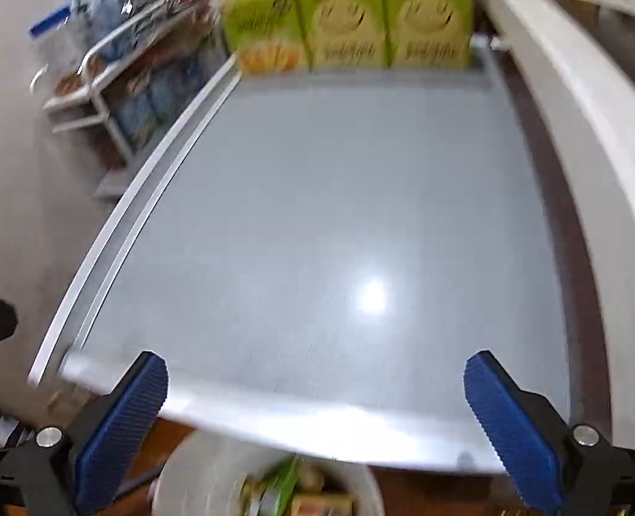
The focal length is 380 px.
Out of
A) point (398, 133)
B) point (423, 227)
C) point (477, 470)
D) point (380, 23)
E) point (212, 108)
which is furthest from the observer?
point (212, 108)

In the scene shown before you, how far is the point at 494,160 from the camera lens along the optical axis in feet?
0.98

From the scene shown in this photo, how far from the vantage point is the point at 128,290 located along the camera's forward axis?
282mm

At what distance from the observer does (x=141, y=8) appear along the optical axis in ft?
2.12

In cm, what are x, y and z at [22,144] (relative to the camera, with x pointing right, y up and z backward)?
(-59.5, 22.7, -56.2)

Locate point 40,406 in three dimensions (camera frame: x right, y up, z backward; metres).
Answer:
(-0.629, -0.337, -0.635)

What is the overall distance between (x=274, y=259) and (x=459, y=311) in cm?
13.5

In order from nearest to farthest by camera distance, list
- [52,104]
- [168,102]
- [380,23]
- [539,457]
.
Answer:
[539,457], [380,23], [52,104], [168,102]

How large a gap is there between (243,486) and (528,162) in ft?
1.96

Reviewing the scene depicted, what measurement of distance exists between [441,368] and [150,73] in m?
0.89

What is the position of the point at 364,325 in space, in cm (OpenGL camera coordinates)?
(2.9, -4.2, -23.1)

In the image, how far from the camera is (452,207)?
27.4 cm

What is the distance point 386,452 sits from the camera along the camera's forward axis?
0.578 ft

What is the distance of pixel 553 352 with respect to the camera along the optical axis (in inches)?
7.57

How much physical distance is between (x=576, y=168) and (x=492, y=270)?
3.79 inches

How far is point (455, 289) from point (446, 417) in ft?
0.28

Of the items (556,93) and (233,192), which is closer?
(556,93)

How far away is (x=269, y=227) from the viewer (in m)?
0.29

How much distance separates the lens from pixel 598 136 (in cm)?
12.9

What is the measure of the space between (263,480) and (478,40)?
0.77m

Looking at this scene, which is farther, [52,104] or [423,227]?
[52,104]

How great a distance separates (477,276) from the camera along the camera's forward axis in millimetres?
235

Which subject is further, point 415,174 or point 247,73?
point 247,73
